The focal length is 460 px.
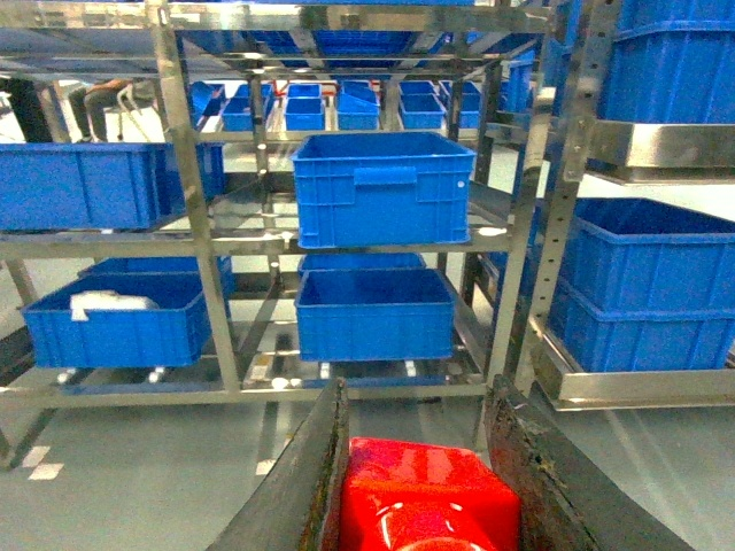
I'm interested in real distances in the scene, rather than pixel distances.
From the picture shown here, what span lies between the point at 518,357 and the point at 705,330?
1.355 feet

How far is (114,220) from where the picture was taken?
3.147 ft

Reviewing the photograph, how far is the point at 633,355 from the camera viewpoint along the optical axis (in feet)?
3.436

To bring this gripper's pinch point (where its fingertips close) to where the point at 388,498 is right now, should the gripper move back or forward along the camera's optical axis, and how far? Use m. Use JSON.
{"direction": "back", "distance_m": 0.030}

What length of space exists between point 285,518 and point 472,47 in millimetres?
1047

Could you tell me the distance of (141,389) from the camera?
114.3 centimetres

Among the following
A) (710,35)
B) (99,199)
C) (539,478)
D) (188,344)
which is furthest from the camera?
(188,344)

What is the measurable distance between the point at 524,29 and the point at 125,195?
2.673ft

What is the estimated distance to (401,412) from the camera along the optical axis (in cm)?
144.5

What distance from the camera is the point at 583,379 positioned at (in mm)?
1061

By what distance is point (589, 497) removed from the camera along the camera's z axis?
0.068 metres

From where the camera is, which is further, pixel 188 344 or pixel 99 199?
pixel 188 344

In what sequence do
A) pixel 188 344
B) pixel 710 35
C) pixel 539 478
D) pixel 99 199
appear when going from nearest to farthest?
pixel 539 478, pixel 710 35, pixel 99 199, pixel 188 344

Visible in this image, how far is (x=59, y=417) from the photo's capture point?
55.80 inches

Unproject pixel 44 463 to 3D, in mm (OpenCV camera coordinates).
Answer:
(-908, 486, 1272)

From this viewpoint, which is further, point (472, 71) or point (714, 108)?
point (472, 71)

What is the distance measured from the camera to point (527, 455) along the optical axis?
74 mm

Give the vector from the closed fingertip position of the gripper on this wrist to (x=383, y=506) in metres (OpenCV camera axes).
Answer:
(-0.008, 0.009, -0.034)

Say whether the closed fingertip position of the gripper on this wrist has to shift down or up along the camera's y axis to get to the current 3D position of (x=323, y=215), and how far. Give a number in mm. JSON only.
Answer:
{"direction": "up", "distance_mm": 150}

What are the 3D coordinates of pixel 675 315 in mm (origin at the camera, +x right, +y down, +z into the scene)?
(657, 61, 999)

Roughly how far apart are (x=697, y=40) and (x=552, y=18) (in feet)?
0.724

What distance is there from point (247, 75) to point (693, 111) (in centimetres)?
110.8

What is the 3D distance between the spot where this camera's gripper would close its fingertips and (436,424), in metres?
1.392

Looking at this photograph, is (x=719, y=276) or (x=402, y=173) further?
(x=719, y=276)

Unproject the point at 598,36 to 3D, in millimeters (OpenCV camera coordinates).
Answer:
(401, -448, 816)

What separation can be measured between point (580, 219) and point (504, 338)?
0.325 meters

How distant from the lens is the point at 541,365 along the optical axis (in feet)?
3.844
